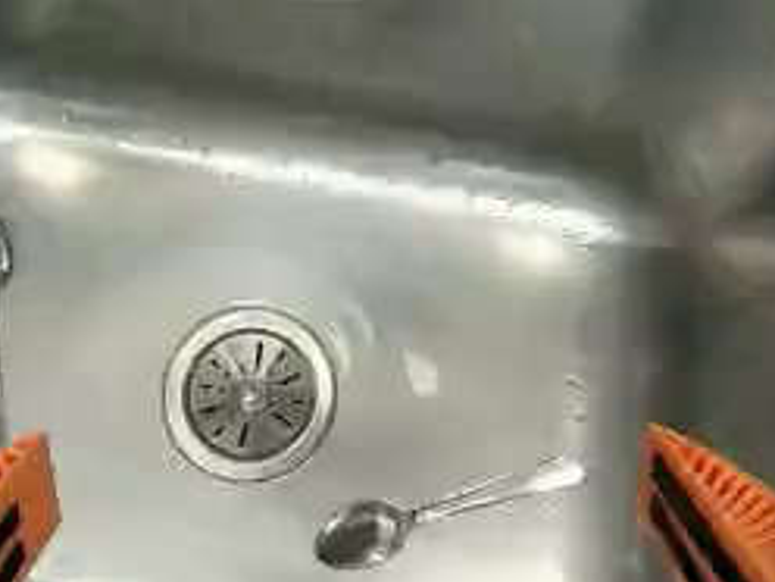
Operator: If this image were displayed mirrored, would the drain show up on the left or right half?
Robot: right
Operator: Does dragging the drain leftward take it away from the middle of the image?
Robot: yes
